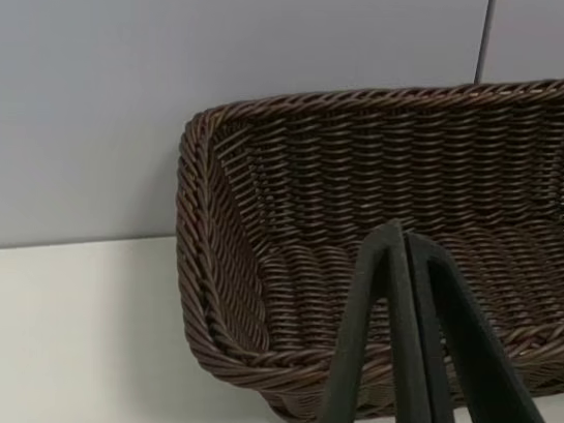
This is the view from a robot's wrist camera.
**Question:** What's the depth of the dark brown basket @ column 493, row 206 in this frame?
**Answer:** 45.1 cm

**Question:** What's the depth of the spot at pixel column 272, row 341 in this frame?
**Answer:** 39.0 cm

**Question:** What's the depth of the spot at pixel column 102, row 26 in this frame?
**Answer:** 38.3 cm

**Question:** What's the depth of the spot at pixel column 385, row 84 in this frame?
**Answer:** 41.3 cm

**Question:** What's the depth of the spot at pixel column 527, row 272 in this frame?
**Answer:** 42.2 cm

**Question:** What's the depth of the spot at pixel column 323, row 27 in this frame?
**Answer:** 38.8 cm

